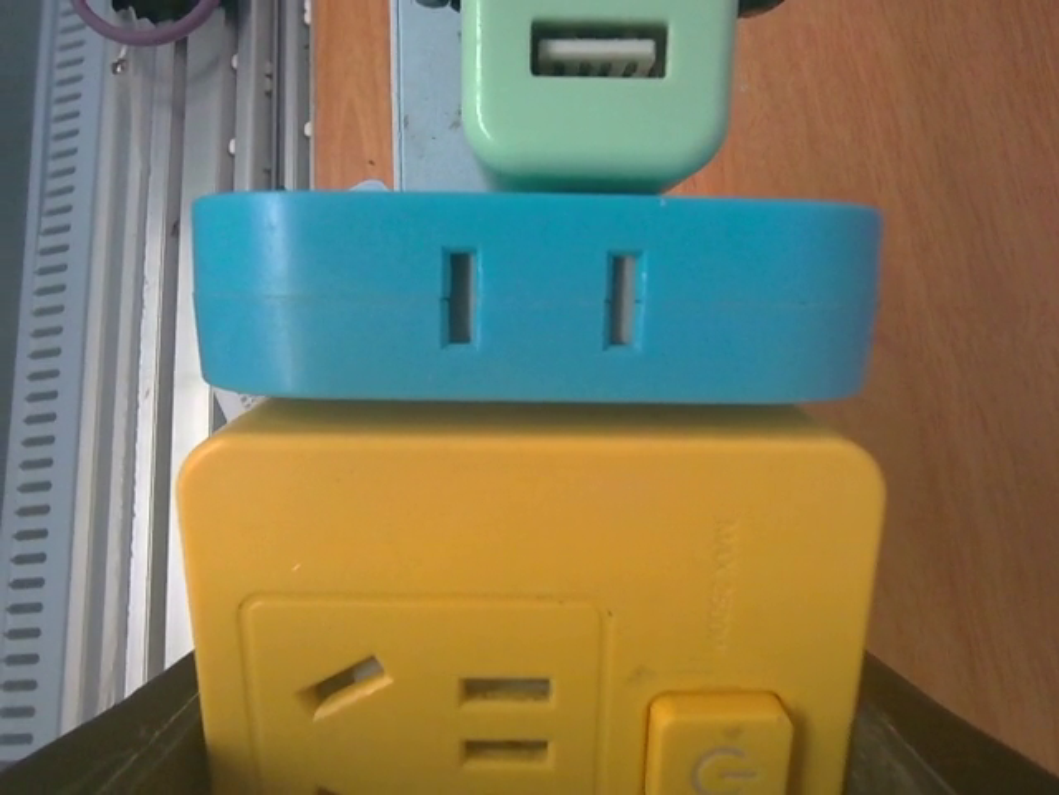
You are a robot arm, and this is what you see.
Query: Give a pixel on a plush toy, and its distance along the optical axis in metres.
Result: not in the image
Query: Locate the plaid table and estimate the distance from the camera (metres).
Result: not in the image
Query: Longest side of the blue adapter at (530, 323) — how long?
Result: 0.058 metres
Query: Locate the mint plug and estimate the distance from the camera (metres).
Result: (596, 91), 0.060 metres
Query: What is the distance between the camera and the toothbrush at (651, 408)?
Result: not found
